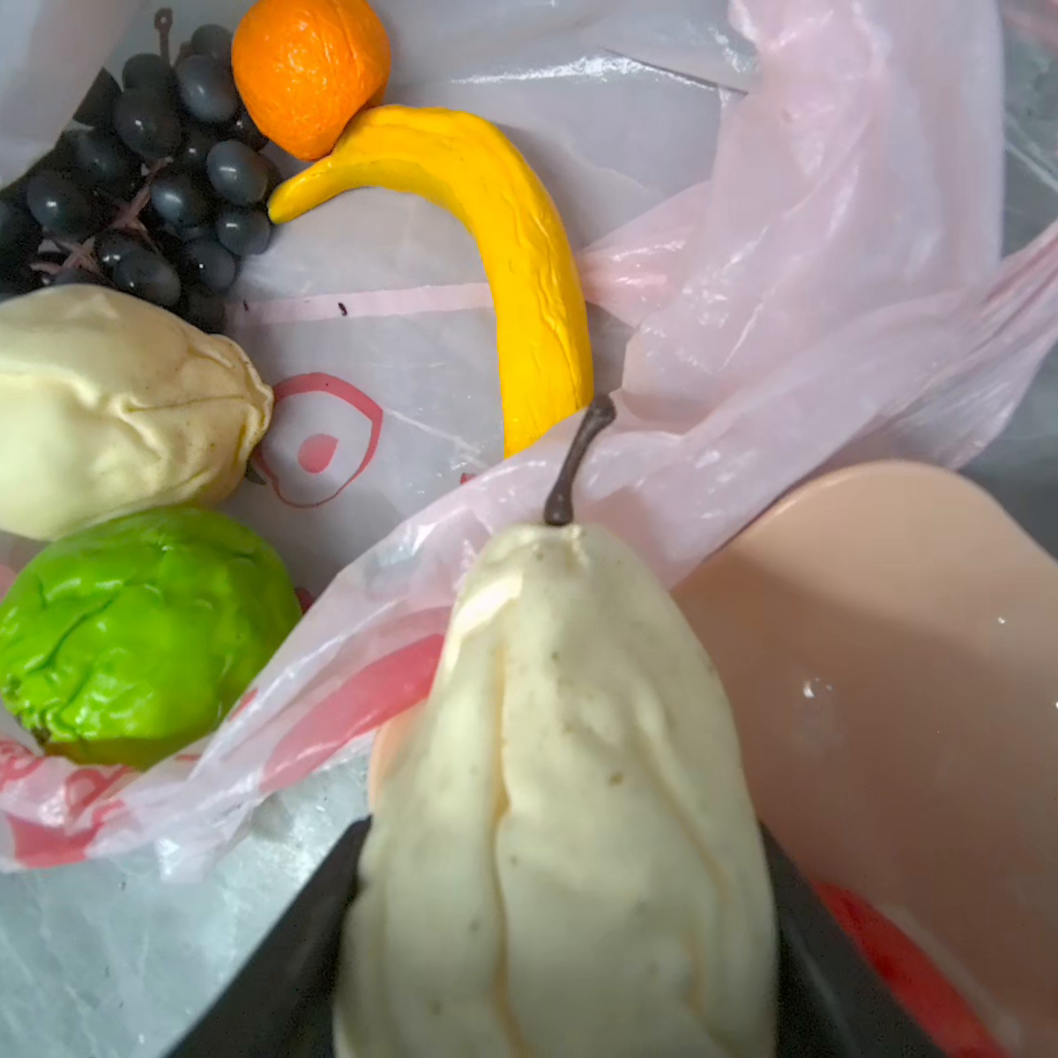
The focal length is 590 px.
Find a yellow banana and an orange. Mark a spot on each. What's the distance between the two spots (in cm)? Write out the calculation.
Yellow banana: at (442, 156), depth ~ 19.2 cm
Orange: at (312, 49), depth ~ 18.7 cm
Gap in the image plane ~ 5.0 cm
Depth gap = 19.2 - 18.7 = 0.5 cm
Distance = sqrt(gap in the image plane**2 + depth gap**2) = sqrt(5.0**2 + 0.5**2) = 5.0 cm
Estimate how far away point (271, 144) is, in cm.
22.4
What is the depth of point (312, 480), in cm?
20.4
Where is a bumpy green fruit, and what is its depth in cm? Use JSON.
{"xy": [148, 614], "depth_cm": 13.8}
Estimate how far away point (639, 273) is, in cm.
19.7
